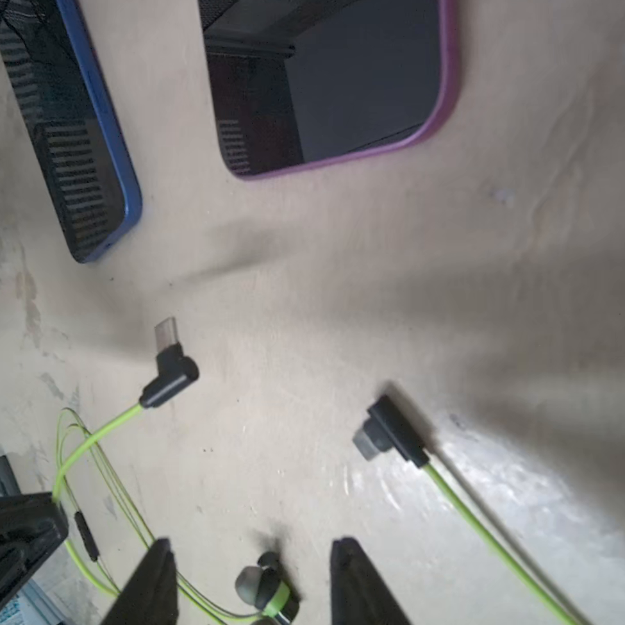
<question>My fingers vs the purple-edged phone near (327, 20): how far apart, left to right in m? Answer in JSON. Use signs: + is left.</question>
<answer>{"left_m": -0.018}</answer>
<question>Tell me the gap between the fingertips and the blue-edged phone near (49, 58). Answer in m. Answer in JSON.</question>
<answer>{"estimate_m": 0.219}</answer>
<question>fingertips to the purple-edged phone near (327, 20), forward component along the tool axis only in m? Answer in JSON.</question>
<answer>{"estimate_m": 0.068}</answer>
